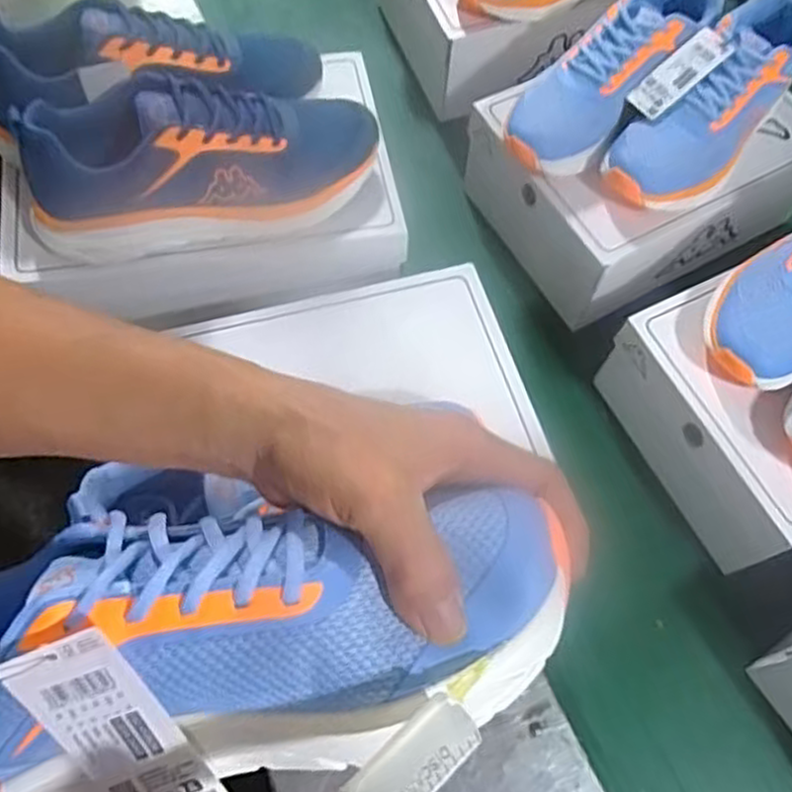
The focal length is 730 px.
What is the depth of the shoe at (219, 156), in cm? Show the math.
Edge pixels: (21, 180), (378, 124)
Real size across the view ≈ 30.6 cm
Apparent size = √((378 - 21)² + (180 - 124)²) = 361 px
Depth = focal length × real size / apparent size = 730 × 30.6 / 361 = 61.9 cm
